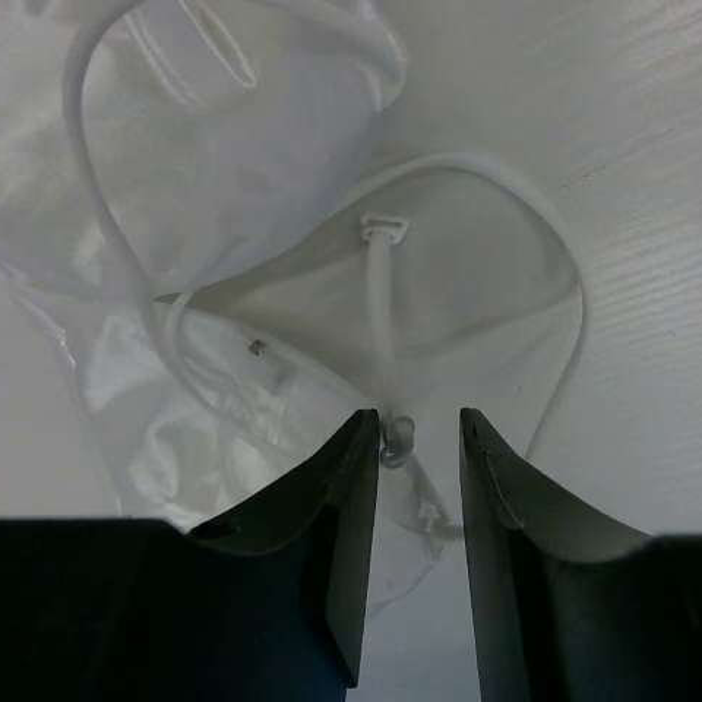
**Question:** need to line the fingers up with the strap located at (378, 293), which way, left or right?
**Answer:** left

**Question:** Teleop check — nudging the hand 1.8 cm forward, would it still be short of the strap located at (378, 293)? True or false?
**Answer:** True.

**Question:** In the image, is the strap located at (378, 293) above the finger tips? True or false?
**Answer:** True.

